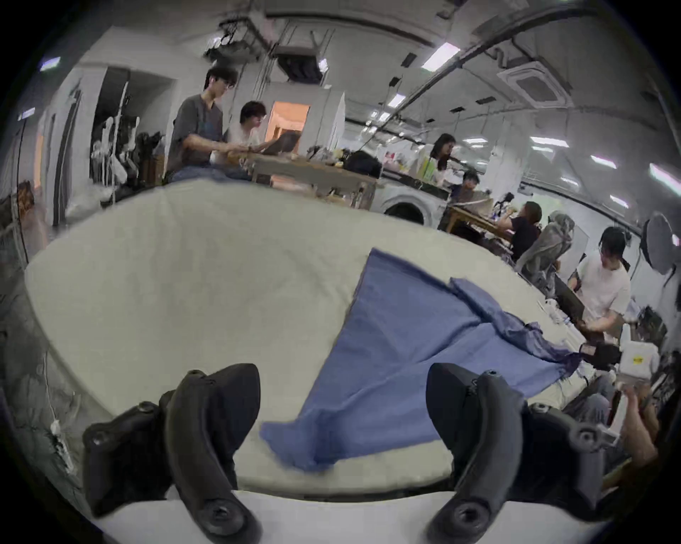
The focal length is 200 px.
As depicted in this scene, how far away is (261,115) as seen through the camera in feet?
4.193

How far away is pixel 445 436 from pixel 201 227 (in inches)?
21.14

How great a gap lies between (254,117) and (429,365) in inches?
76.03

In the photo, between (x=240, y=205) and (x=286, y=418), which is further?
(x=240, y=205)

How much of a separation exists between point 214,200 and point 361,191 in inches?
41.60

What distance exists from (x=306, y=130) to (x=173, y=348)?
21.472 feet

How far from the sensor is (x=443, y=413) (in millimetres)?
73

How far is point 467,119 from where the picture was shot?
17.845 feet

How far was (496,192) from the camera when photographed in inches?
194.97

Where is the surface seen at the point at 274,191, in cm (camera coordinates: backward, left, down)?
(-96.2, 34.6, -42.5)

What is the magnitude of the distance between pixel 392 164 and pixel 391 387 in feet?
5.336

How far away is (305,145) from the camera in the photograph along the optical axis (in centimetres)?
523.8

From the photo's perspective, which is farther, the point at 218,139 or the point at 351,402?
the point at 218,139

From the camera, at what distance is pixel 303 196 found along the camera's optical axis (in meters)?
1.029

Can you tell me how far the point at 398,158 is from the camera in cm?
160.1

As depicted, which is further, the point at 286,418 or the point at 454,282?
the point at 454,282

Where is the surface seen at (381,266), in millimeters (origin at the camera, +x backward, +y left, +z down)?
(-451, -93, -15)

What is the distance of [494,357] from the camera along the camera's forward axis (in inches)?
10.09

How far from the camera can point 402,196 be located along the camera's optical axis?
1383 mm

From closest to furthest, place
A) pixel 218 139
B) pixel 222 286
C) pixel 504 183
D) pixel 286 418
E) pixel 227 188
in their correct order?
pixel 286 418 < pixel 222 286 < pixel 227 188 < pixel 218 139 < pixel 504 183

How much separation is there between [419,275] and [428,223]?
123.8 centimetres

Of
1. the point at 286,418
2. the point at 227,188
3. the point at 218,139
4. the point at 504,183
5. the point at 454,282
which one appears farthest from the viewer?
the point at 504,183

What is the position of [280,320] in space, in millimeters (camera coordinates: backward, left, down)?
(-251, 79, 62)
